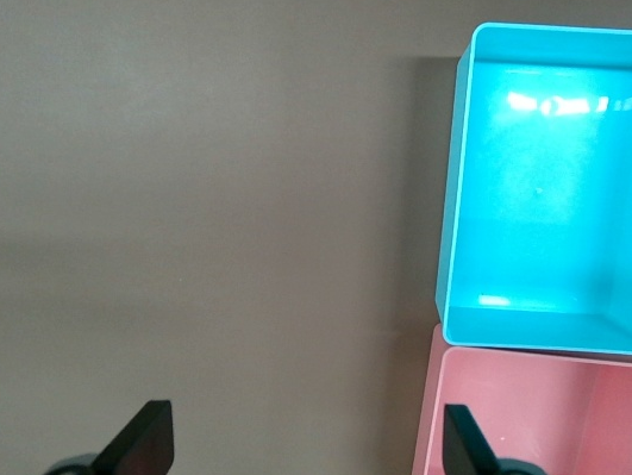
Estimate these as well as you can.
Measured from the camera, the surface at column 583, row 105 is 52.1 cm away.
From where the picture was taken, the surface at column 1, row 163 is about 58.2 cm away.
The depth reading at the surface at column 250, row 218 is 57.1 cm.
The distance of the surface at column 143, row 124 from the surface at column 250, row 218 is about 16.8 cm.
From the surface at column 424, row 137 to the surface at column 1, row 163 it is 51.4 cm.
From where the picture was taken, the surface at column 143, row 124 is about 56.1 cm away.
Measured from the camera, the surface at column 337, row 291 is 57.9 cm away.
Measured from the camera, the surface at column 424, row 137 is 53.9 cm away.
